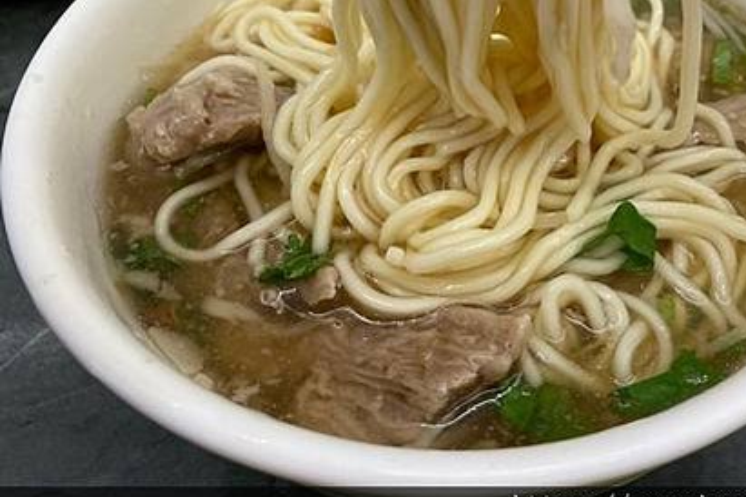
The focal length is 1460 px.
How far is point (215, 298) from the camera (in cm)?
34.9
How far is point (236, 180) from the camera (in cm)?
37.3
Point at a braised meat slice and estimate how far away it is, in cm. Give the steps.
Position in the image: (405, 372)
Edge pixels: (293, 409), (527, 331)
Size in pixels = sqrt((527 - 293)**2 + (409 - 331)**2) = 247 px
Real size ~ 5.6 cm
Distance from the camera = focal length * real size / size in pixels = 1460 * 5.6 / 247 = 33.1 cm
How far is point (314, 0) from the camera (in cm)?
41.2
